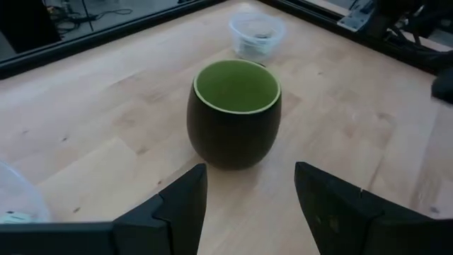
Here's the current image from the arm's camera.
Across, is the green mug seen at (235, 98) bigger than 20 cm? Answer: No
